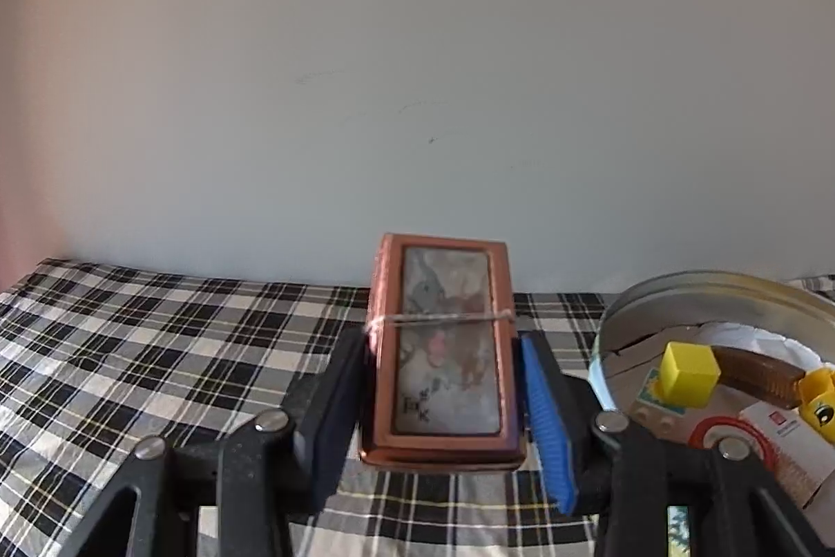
Prompt: Does the copper-brown framed box measure wider than 10 centimeters across?
Response: no

Prompt: The plaid cloth and the yellow cube: which one is nearer to the camera?
Response: The yellow cube.

Prompt: Let me know the depth of the brown bar.
Response: Estimated at 21.5 centimeters.

Prompt: For this image, determine the depth of the copper-brown framed box.
Response: Depth: 10.7 centimeters.

